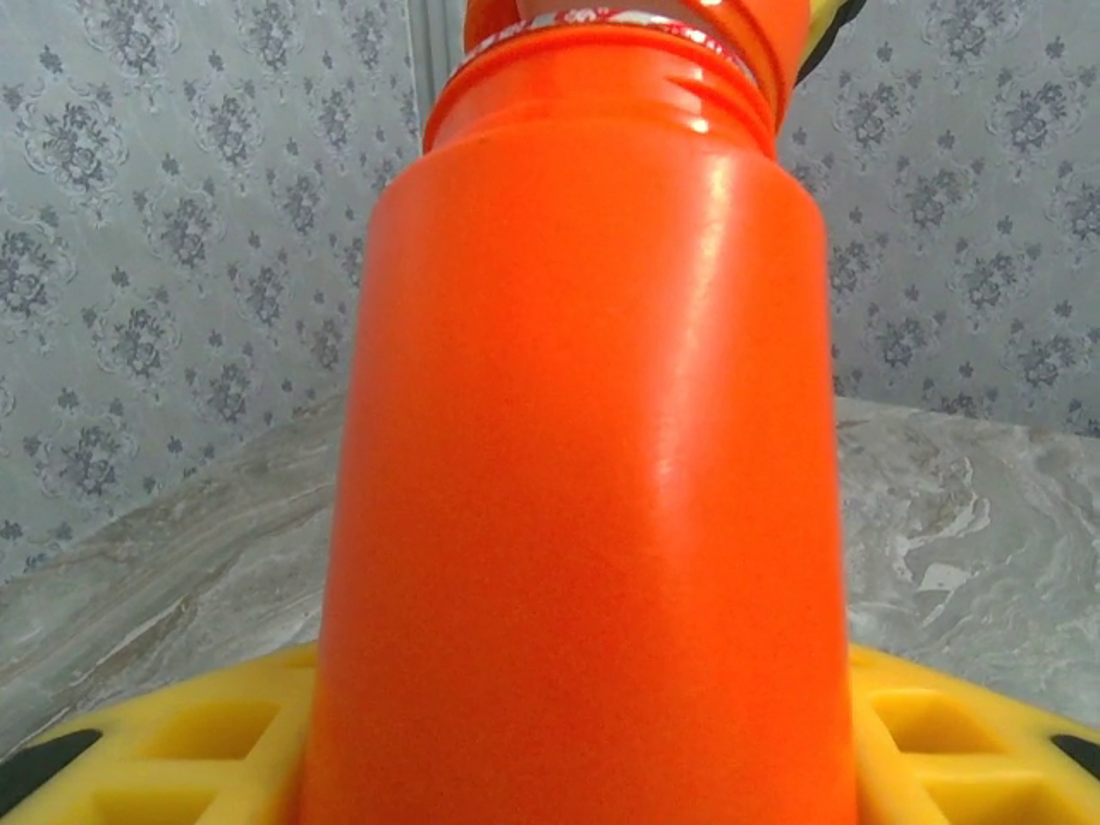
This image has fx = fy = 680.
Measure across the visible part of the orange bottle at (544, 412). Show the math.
Real size ≈ 4.5 cm
Endpoints: (349, 412), (832, 412)
Size in pixels = 832 - 349 = 483 px
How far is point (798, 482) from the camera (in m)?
0.056
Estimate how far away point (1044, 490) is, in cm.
46.1
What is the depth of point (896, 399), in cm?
64.7
